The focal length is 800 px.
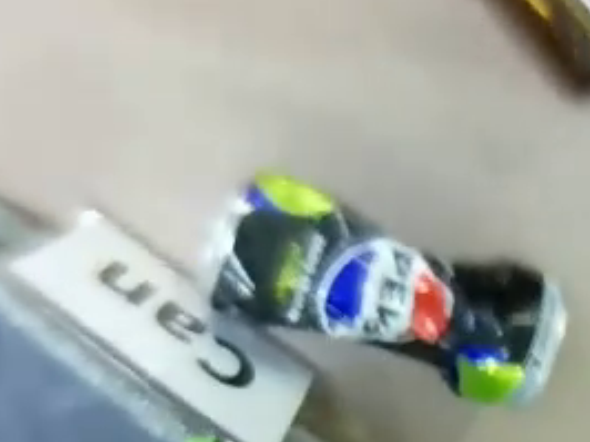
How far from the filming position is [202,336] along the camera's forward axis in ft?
0.989

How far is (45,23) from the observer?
0.342 meters

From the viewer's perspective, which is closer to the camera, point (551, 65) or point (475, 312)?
point (475, 312)

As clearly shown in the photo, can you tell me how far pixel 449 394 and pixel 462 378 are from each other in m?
0.042

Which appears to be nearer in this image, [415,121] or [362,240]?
[362,240]

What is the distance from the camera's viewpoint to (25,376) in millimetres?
335

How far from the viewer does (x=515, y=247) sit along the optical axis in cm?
33.3

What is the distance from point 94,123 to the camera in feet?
1.118

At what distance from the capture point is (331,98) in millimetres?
336

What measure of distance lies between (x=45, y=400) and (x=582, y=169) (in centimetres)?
25.4

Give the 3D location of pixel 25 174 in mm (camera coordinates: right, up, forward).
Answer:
(-119, 21, 342)

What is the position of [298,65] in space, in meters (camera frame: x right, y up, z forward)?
(0.000, 0.066, 0.337)

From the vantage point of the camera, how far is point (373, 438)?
1.099 ft

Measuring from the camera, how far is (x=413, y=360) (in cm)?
33.5

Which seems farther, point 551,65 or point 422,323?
point 551,65

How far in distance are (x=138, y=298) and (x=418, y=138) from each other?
132mm

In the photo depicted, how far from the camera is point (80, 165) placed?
1.120 ft

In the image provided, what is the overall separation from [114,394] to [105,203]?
0.363 feet

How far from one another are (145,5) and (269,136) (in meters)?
0.080

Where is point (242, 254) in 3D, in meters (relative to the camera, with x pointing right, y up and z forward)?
(-0.019, -0.012, 0.287)

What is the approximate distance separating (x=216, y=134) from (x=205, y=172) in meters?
0.016
